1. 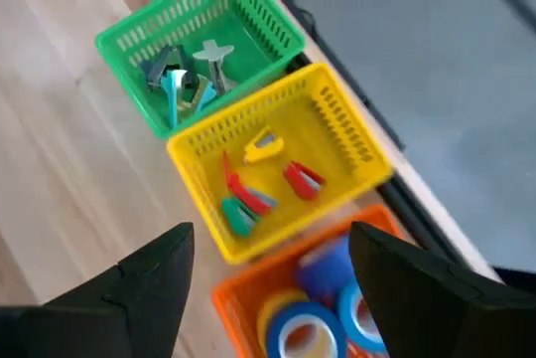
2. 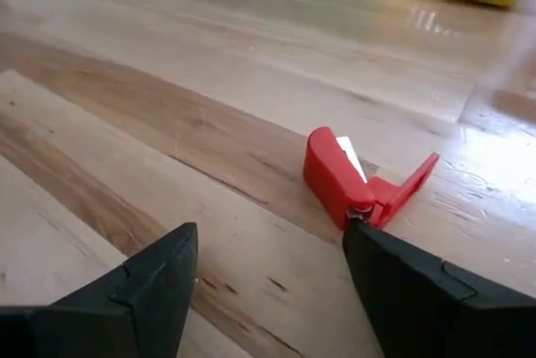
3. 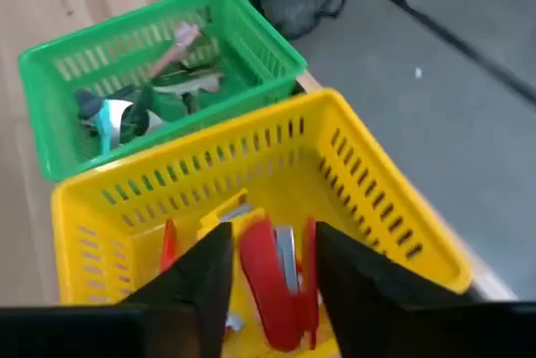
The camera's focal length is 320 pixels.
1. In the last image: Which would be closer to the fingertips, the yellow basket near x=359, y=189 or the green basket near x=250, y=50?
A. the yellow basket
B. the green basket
A. the yellow basket
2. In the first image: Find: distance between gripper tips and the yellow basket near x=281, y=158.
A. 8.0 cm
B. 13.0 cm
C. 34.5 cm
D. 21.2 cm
D. 21.2 cm
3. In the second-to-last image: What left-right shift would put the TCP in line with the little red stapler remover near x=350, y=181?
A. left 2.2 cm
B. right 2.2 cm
B. right 2.2 cm
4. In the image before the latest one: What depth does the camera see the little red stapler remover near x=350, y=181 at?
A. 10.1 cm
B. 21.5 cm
A. 10.1 cm
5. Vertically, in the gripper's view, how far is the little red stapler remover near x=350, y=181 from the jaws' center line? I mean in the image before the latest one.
up 2.0 cm
